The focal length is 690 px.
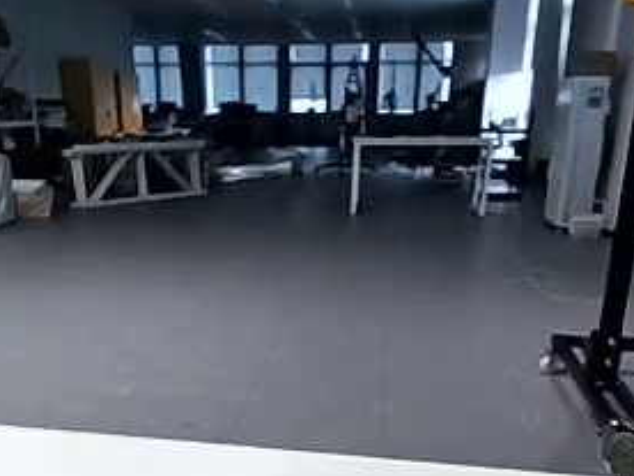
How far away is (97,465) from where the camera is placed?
1.551 ft

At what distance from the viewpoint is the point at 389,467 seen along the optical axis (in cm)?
48.2

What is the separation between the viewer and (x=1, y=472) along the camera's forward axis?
1.502ft

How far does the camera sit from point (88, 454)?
0.488 m
